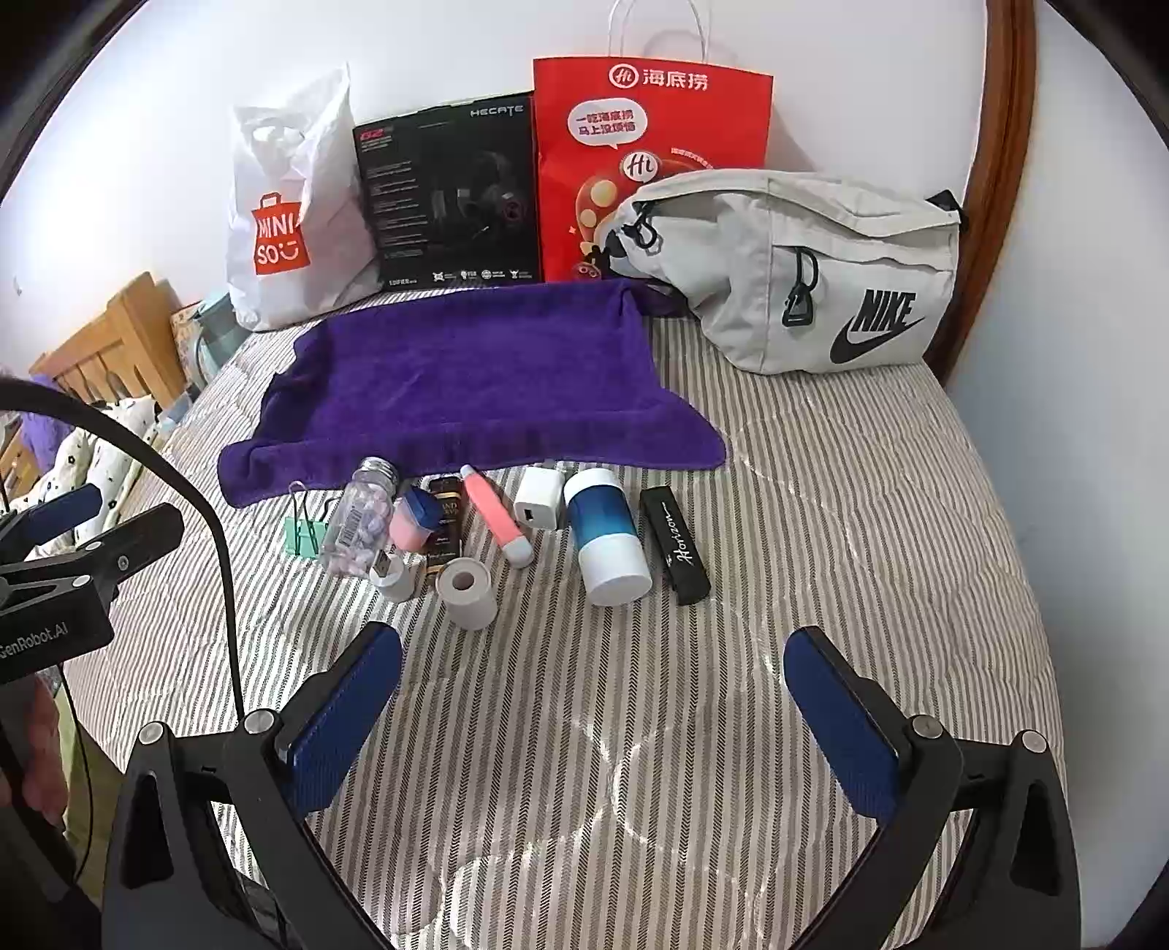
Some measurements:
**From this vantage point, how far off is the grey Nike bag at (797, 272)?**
11.7 inches, roughly.

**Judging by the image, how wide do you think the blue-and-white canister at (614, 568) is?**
1.3 inches wide.

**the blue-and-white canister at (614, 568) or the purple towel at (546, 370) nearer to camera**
Closer: the blue-and-white canister

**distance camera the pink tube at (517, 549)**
Somewhere near 10.2 inches.

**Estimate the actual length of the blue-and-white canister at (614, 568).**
Estimated 3.1 inches.

